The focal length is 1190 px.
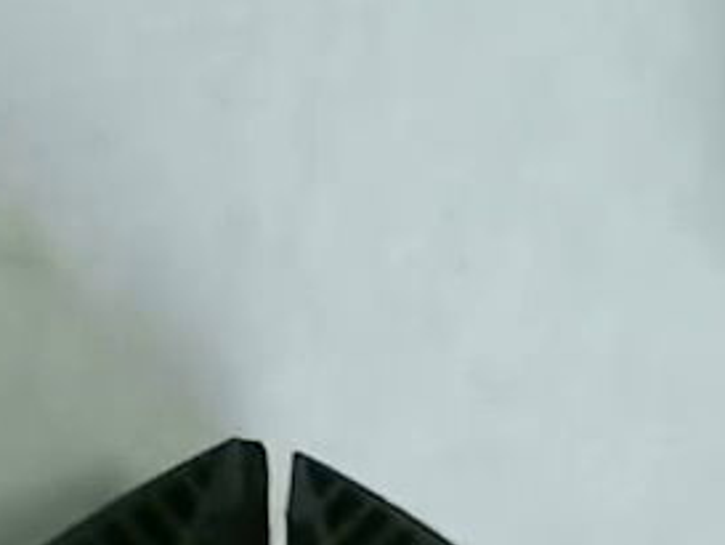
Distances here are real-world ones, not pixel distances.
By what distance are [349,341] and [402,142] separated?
0.03 meters

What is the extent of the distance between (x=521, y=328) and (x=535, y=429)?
0.01 metres

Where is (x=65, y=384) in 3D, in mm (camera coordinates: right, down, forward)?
(-33, 12, 131)

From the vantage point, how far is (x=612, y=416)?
150 mm

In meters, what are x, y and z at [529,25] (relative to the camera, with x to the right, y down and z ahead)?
(0.021, -0.031, 0.151)

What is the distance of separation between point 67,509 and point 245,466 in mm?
21

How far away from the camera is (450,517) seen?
0.469 feet

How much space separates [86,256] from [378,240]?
34mm

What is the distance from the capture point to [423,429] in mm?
143

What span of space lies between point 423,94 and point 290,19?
18 millimetres

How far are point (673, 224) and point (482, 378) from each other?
0.03 meters

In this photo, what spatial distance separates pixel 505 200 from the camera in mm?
148

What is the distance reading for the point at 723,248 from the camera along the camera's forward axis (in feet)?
0.51

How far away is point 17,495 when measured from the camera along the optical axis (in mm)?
128

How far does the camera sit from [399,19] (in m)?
0.15

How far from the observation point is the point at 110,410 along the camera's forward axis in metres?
0.13

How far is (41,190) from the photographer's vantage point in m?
0.13

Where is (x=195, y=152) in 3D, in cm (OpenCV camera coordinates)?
(-1.9, -1.4, 13.7)
